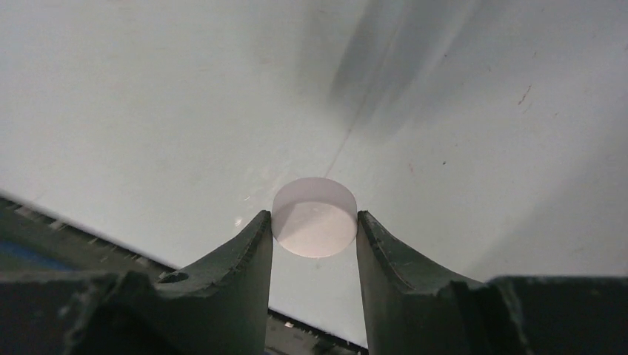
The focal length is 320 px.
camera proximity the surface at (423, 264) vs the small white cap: the surface at (423, 264)
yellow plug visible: nope
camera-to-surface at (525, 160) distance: 0.163 m
